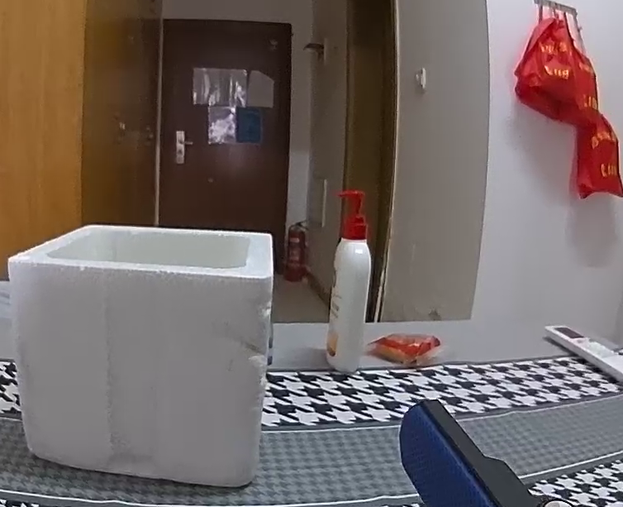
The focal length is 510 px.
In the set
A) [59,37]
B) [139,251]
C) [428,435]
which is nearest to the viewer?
[428,435]

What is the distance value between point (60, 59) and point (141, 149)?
154.4 cm

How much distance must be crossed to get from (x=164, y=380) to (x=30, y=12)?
146.2cm

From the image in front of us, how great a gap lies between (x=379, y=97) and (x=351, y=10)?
556 millimetres

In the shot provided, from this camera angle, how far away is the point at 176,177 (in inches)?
152.51

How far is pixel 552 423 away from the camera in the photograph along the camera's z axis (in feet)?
1.518

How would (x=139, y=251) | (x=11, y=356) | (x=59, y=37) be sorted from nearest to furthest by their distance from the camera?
(x=139, y=251) → (x=11, y=356) → (x=59, y=37)

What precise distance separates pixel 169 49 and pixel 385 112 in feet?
6.529

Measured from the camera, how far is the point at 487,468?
0.286 ft

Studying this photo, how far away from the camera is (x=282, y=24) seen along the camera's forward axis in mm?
3828

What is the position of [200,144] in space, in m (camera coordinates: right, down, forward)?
(-0.854, -0.861, 3.867)

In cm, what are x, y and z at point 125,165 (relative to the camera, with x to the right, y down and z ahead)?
(-85.6, -41.7, 223.0)

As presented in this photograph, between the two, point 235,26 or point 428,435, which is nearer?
point 428,435

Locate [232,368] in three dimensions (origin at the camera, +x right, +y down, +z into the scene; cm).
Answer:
(-4.9, 7.4, 31.9)

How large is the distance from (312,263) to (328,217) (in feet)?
1.602

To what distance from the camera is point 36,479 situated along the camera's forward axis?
30.7cm

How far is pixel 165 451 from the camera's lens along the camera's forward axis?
327mm

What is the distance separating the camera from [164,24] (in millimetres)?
3630

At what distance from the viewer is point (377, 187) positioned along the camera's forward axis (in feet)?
10.051

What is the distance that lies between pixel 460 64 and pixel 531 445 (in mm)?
1553

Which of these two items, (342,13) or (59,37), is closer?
(59,37)

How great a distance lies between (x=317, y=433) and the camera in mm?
430
